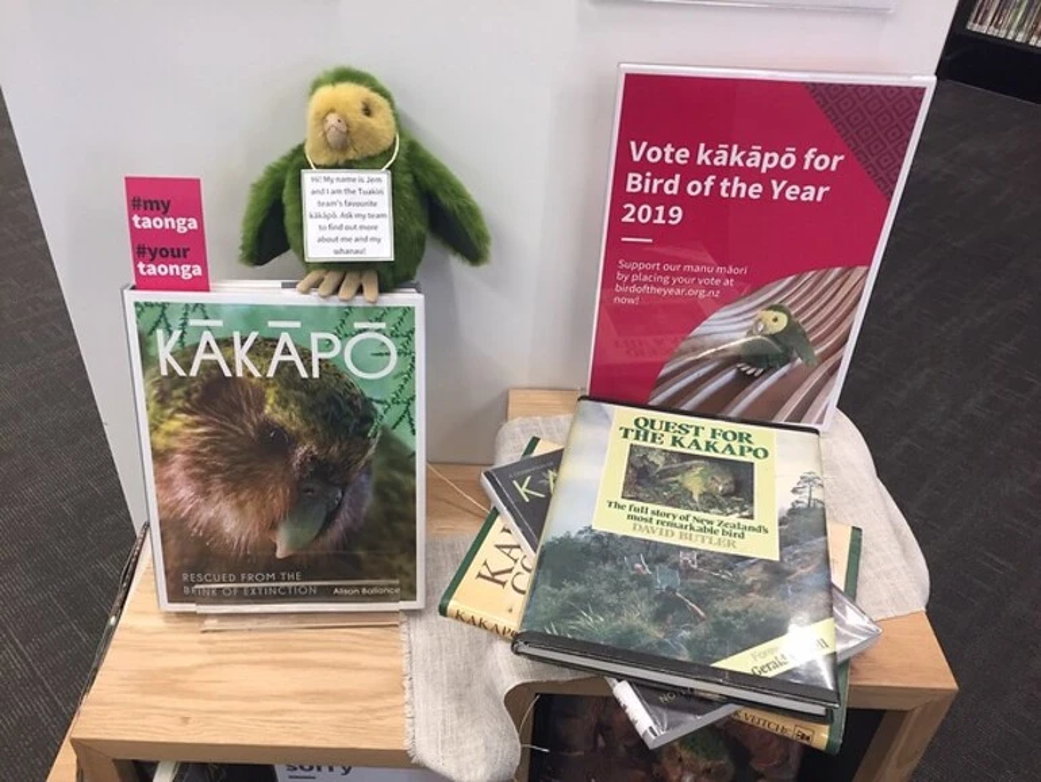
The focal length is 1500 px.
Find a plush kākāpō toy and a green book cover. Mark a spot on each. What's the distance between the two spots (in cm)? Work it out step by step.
Plush kākāpō toy: at (362, 146), depth ≈ 115.5 cm
Green book cover: at (281, 448), depth ≈ 118.1 cm
Offset in the image plane ≈ 24.3 cm
Depth offset = 118.1 − 115.5 = 2.6 cm
Total distance = √(offset in the image plane² + depth offset²) = √(24.3² + 2.6²) = 24.4 cm
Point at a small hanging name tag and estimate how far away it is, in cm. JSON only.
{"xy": [348, 215], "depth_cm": 114.8}
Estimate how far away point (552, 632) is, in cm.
111.8
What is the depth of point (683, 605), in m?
1.14
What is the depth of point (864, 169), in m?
1.22
